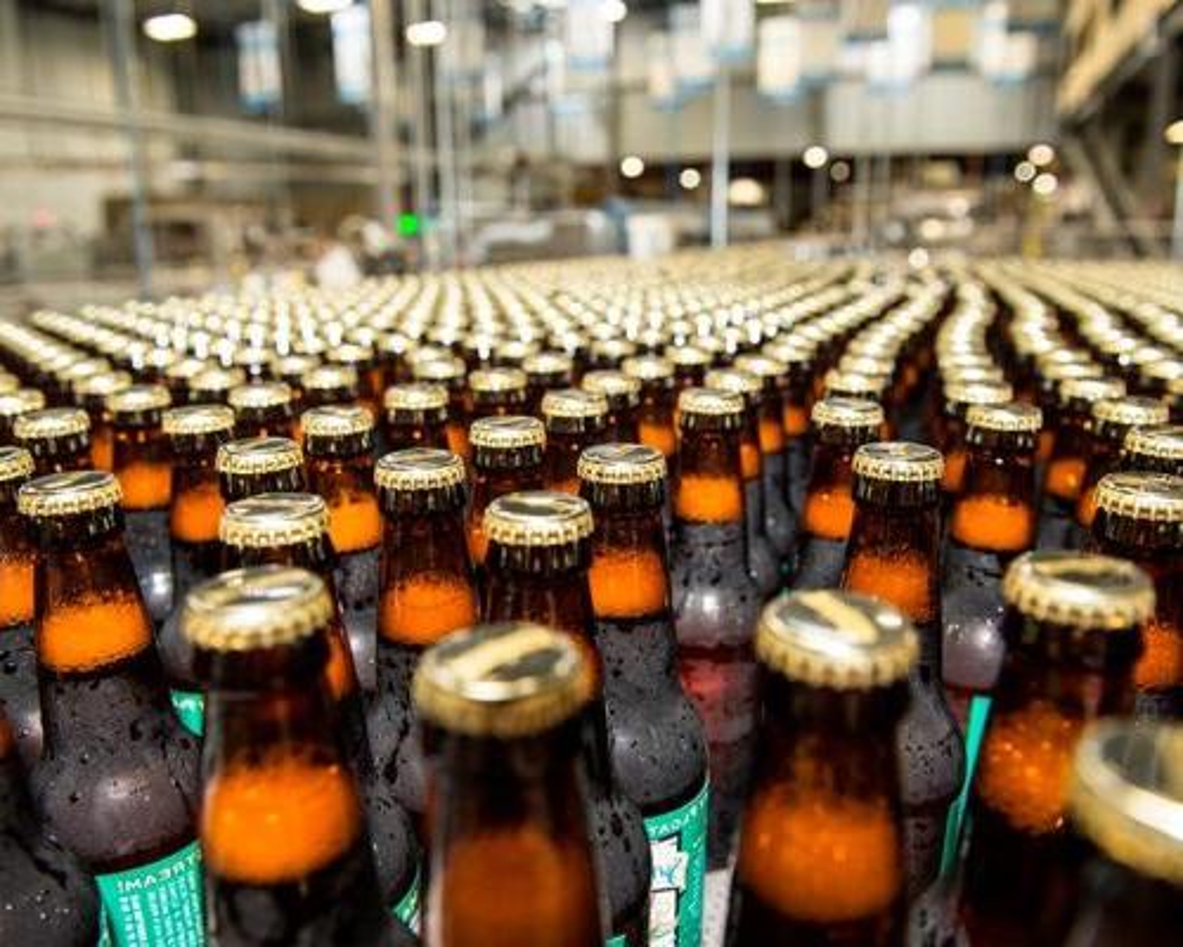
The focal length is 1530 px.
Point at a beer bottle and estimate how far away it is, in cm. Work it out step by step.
Position in the image: (713, 597)
Endpoints: (703, 389), (727, 858)
Size in the image = sqrt((727 - 703)^2 + (858 - 389)^2) = 470 px
Actual size ≈ 21.5 cm
Depth = focal length * actual size / size in the image = 1530 * 21.5 / 470 = 70.0 cm
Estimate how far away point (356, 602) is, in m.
0.683
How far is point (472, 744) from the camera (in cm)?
39.8
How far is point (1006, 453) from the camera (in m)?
0.666
